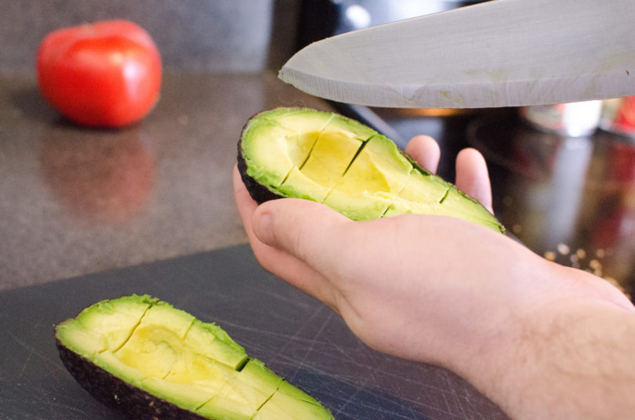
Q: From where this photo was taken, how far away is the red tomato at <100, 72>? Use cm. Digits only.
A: 56.7
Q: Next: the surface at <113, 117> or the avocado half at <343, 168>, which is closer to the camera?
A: avocado half at <343, 168>
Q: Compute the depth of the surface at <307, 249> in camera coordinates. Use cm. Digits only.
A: 34.0
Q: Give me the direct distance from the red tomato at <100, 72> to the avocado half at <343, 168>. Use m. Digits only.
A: 0.215
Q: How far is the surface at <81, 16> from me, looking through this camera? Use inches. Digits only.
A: 25.1
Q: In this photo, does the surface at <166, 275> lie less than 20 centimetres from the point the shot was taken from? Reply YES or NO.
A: NO
